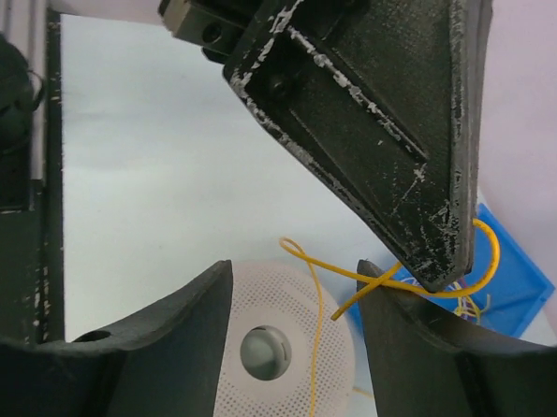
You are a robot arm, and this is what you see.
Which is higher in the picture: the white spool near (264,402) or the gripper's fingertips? In the picture, the gripper's fingertips appear higher than the white spool near (264,402).
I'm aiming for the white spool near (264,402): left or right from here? Pretty sure it's left.
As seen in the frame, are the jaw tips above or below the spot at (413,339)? The jaw tips appear above the spot at (413,339) in the frame.
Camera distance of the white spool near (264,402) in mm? Roughly 350 mm.
